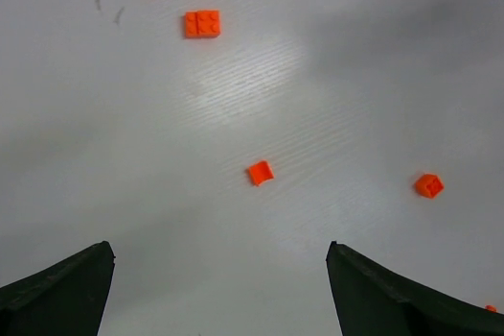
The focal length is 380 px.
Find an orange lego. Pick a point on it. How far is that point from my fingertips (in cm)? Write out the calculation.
Where the fingertips would meet: pixel (218, 252), depth ≈ 14.9 cm
Orange lego: pixel (428, 185), depth ≈ 33.7 cm
Forward = object depth − fingertip depth = 33.7 − 14.9 = 18.8 cm
Right of the fingertips ≈ 18.1 cm
Down from the fingertips ≈ -3.7 cm
Straight-line distance = √(forward² + right² + down²) = √(18.8² + 18.1² + (-3.7)²) = 26.4 cm
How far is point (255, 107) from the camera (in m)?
0.297
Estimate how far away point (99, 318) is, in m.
0.136
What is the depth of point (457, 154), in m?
0.348
